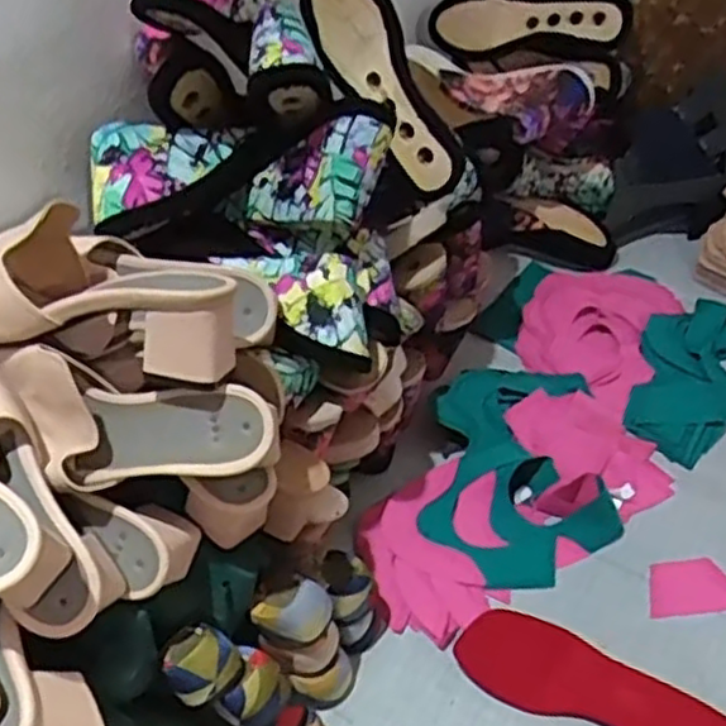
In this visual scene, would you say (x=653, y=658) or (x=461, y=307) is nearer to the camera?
(x=653, y=658)

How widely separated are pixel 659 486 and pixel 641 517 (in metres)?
0.046

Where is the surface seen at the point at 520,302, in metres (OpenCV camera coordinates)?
(0.191, -0.071, 1.050)

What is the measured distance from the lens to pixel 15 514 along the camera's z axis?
1.518 feet

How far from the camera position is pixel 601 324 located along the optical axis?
0.950 m

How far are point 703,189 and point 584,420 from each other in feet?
1.261

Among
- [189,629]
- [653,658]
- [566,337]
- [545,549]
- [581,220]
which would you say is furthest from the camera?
[581,220]

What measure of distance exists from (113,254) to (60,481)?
182 mm

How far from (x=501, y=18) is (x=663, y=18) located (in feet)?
0.590

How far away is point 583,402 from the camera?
2.831 ft

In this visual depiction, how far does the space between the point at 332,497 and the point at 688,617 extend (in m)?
0.319

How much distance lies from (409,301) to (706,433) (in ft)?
1.063

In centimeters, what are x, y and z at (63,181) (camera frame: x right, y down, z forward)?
(-23.6, -14.1, 70.4)

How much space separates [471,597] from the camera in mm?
730

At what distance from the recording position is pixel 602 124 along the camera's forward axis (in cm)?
104.2

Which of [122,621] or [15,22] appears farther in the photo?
[15,22]

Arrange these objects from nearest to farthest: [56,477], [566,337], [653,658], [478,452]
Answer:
[56,477], [653,658], [478,452], [566,337]

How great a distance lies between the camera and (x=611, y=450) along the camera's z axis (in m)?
0.832

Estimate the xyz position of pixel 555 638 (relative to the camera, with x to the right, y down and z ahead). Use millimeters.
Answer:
(160, 228, 687)

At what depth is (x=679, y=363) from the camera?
894 millimetres

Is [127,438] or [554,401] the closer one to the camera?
[127,438]

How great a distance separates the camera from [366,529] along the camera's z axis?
2.642 ft

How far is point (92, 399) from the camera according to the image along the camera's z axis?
0.572m
